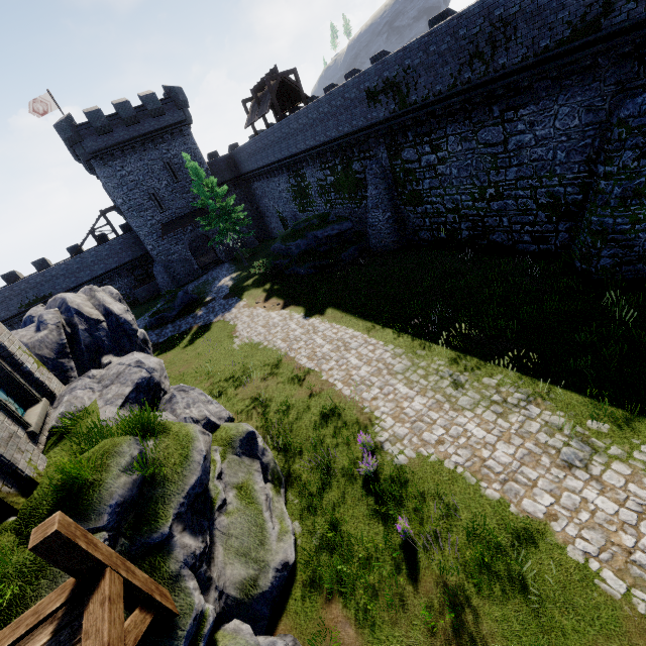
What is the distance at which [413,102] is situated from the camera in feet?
53.4

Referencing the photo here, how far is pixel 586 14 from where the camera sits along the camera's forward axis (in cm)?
1009

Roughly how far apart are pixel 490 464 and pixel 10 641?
8953mm

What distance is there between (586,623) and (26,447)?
11.1 metres

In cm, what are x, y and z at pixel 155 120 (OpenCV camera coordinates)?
(-1622, -1965, 3136)

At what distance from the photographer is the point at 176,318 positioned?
84.4ft

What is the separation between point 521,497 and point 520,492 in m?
0.11

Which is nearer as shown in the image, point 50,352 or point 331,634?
point 331,634

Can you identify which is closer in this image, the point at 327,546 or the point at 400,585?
the point at 400,585

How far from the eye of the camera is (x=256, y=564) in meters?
7.02

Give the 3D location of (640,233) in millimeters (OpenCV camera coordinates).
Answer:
(10842, -3051, 11031)

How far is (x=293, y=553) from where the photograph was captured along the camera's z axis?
7543 millimetres

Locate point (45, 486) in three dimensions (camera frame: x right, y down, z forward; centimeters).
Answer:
(-522, 307, 609)

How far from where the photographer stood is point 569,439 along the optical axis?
7785mm

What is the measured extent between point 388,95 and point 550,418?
1723 centimetres

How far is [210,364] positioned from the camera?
16859 millimetres

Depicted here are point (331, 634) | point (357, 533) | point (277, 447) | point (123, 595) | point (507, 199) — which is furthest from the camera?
point (507, 199)

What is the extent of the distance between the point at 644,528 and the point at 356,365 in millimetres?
8633

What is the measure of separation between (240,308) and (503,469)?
19112 mm

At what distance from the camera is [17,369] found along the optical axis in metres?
9.06

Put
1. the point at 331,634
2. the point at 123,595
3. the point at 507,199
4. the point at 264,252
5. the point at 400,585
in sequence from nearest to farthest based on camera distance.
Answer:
the point at 123,595
the point at 331,634
the point at 400,585
the point at 507,199
the point at 264,252

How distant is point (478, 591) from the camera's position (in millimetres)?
6016

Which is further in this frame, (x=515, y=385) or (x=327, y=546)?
(x=515, y=385)
